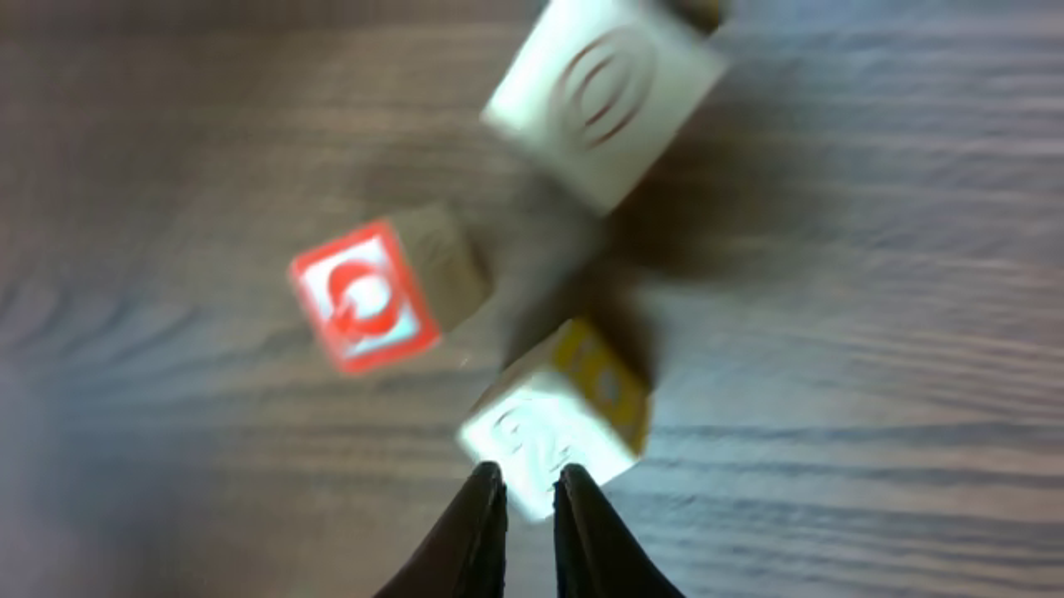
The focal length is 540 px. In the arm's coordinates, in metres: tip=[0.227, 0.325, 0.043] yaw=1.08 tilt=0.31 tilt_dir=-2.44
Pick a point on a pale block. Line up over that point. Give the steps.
Pale block: pixel (615, 68)
Where the gripper would land: (555, 432)
Gap right in the picture ≈ 0.009 m
Gap up in the picture ≈ 0.070 m
Picture right, in the arm's axes = (cos(yaw), sin(yaw)) = (cos(1.08), sin(1.08)) = (0.471, 0.882)
Picture up, in the arm's axes = (-sin(yaw), cos(yaw)) = (-0.882, 0.471)
Move = gap right · picture right + gap up · picture up = 0.009 · (0.471, 0.882) + 0.070 · (-0.882, 0.471) = (-0.058, 0.041) m
Target = tip + move = (0.227, 0.325) + (-0.058, 0.041) = (0.169, 0.366) m
Distance to move = √((-0.058)² + 0.041²) = 0.071 m
Lined up before the move (within 0.02 m)? 0.071 ≥ 0.02, so no
